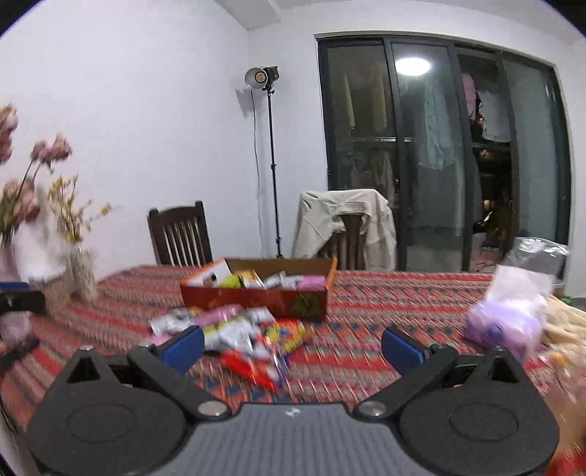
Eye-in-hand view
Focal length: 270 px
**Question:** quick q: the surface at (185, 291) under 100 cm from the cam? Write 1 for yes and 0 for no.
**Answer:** 1

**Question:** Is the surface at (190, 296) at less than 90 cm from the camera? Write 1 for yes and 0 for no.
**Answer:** 1

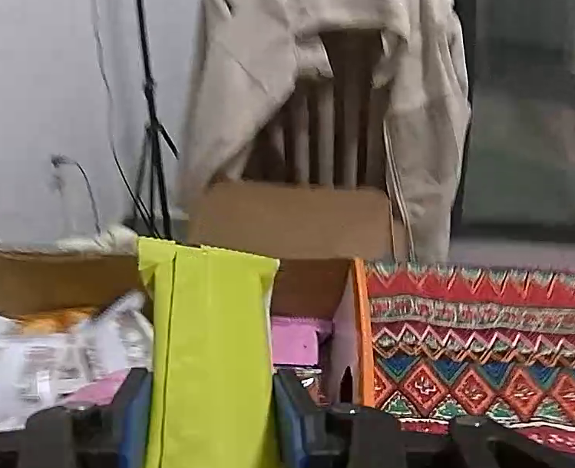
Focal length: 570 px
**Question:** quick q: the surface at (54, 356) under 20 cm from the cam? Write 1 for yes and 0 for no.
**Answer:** 0

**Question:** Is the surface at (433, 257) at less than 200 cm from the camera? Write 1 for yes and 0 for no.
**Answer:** 1

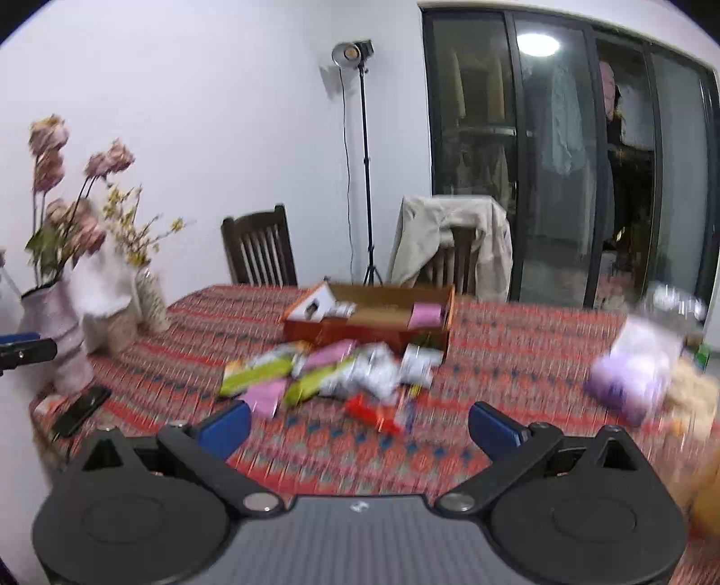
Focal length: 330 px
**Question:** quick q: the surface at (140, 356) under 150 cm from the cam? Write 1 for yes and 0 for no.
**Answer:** 1

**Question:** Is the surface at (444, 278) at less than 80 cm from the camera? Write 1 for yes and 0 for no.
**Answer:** 0

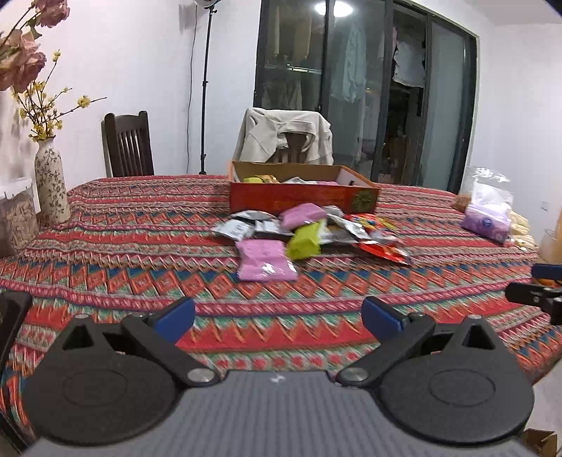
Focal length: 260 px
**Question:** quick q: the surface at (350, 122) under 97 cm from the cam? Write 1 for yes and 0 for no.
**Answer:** 0

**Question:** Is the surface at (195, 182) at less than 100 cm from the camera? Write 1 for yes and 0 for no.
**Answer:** 1

